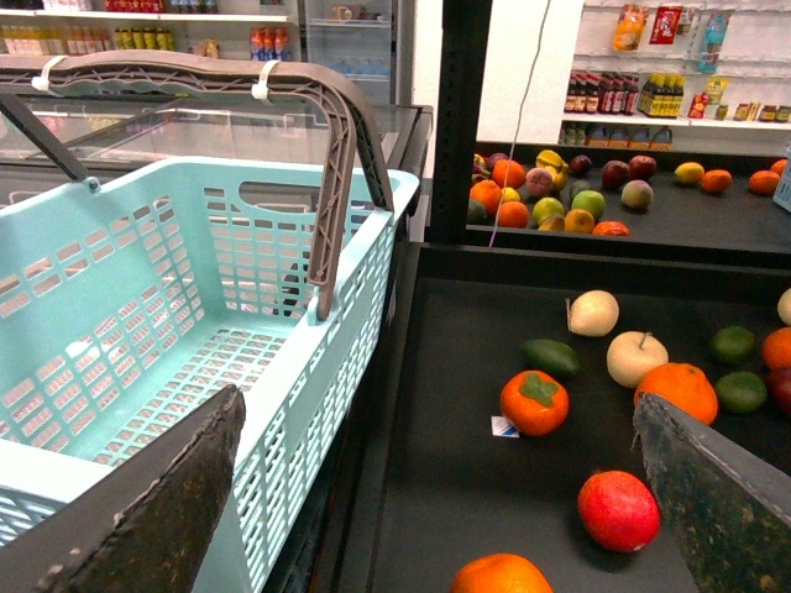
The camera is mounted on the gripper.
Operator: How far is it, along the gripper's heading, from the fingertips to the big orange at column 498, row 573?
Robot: 16.3 cm
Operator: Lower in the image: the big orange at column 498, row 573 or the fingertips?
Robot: the big orange at column 498, row 573
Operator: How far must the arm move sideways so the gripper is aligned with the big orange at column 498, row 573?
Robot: 7.8 cm to the right
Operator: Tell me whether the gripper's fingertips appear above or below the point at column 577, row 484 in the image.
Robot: above
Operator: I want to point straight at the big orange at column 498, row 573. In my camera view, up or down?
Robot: down
